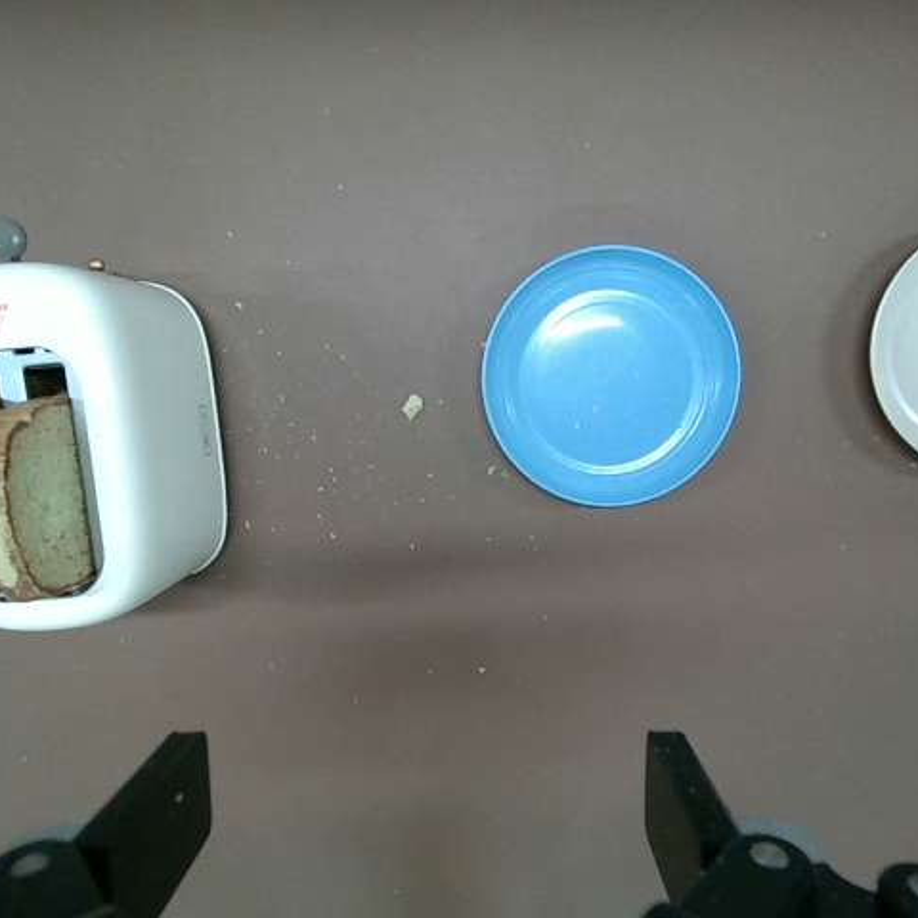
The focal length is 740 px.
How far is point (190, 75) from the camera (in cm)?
56.4
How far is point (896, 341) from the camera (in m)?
0.573
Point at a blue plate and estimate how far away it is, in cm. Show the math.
Pixel: (612, 368)
Opposite edges: (518, 469), (704, 283)
Size in pixels = √((704 - 518)² + (469 - 283)²) = 263 px
True size ≈ 20.0 cm
Depth = focal length · true size / size in pixels = 740 · 20.0 / 263 = 56.3 cm
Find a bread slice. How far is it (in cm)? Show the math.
Pixel: (25, 482)
Opposite edges: (13, 405), (42, 595)
Size in pixels = √((42 - 13)² + (595 - 405)²) = 192 px
True size ≈ 10.3 cm
Depth = focal length · true size / size in pixels = 740 · 10.3 / 192 = 39.7 cm
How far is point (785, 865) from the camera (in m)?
0.100
